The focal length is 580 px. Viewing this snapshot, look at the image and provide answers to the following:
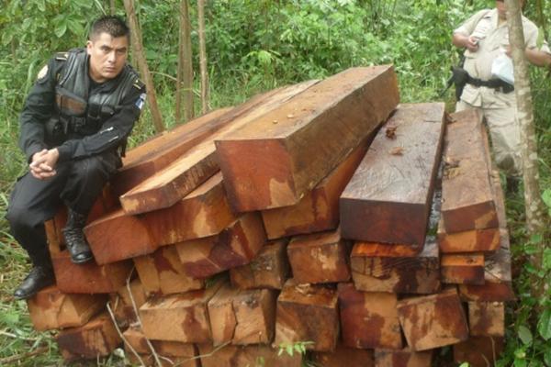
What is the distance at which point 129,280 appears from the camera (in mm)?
3025

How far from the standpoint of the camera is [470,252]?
254cm

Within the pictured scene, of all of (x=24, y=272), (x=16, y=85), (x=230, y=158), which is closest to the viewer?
(x=230, y=158)

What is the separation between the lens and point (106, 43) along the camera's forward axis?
3111 millimetres

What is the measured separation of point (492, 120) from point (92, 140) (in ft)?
10.7

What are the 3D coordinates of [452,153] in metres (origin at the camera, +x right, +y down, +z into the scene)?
(1.07, -0.18, 3.53)

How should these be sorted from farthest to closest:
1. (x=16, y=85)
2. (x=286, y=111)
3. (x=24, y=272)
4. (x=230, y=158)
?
(x=16, y=85) → (x=24, y=272) → (x=286, y=111) → (x=230, y=158)

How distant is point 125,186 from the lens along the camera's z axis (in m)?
3.17

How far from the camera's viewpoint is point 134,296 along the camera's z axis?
305 cm

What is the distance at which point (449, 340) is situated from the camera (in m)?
2.59

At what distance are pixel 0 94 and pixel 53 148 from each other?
3.55 metres

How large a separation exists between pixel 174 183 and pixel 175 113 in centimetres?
327

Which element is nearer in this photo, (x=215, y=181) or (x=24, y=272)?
(x=215, y=181)

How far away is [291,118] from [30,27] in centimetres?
284

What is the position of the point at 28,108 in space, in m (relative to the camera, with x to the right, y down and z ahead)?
(-1.32, -0.40, 3.10)

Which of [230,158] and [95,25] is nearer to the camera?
[230,158]

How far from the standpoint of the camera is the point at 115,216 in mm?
2742

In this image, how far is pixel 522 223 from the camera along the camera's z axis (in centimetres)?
385

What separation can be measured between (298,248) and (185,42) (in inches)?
125

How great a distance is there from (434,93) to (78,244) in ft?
17.9

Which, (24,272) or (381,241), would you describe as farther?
(24,272)

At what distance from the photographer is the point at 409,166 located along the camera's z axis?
3039 millimetres

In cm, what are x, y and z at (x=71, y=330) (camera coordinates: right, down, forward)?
(-109, 79, 311)
